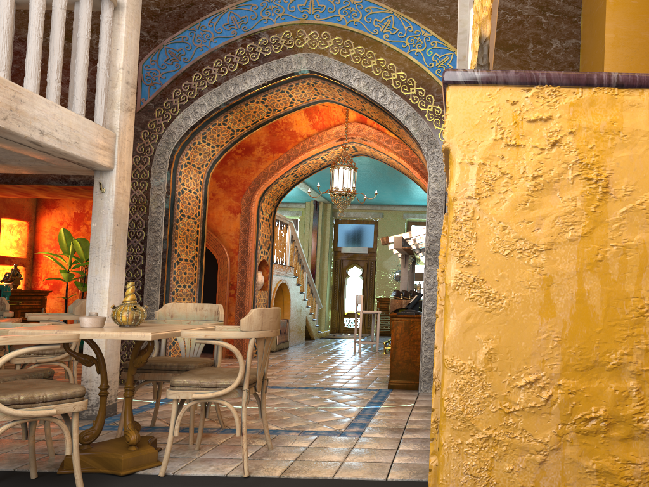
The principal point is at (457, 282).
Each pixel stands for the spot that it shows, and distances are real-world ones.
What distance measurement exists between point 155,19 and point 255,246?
14.2 feet

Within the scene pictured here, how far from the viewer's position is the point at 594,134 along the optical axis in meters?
1.66

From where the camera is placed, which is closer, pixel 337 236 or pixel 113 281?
pixel 113 281

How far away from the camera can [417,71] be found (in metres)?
7.55

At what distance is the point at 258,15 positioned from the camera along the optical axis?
7581 mm

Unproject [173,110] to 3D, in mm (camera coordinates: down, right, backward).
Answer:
(-2405, -3973, -7544)

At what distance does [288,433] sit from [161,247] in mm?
3955

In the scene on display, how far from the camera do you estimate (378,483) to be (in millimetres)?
3726

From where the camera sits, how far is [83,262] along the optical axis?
10658mm

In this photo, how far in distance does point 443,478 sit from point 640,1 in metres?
6.36

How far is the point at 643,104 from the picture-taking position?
65.6 inches

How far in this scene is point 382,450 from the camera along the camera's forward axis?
14.7 feet

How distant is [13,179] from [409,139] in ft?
18.1

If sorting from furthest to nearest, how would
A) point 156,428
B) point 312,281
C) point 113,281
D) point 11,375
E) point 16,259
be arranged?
1. point 312,281
2. point 16,259
3. point 113,281
4. point 156,428
5. point 11,375

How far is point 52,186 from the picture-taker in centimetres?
762

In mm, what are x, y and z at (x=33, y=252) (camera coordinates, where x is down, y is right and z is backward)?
(-597, -8363, -10700)

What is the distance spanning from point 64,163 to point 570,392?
5566 mm

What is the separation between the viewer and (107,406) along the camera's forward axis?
539 centimetres

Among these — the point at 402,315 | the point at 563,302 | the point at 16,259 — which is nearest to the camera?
the point at 563,302

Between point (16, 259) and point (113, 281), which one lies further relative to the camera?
point (16, 259)

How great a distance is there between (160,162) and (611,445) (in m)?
7.68

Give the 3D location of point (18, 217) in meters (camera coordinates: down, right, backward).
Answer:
(-1.23, -8.35, -10.31)

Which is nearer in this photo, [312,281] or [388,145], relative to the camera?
[388,145]
